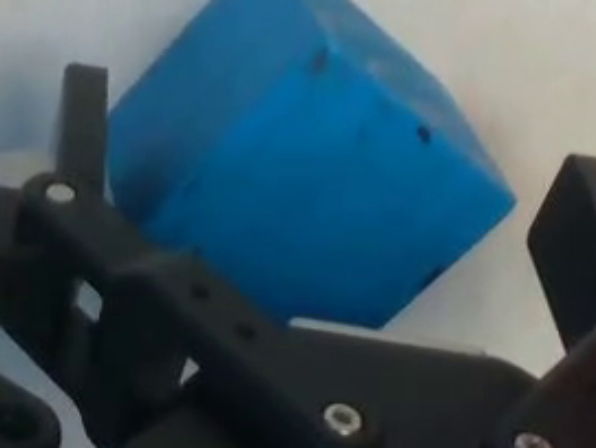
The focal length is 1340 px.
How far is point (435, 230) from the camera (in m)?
0.231
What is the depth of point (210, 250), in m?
0.229
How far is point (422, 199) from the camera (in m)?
0.227
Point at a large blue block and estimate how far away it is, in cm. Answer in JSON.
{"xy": [283, 146], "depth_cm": 22.0}
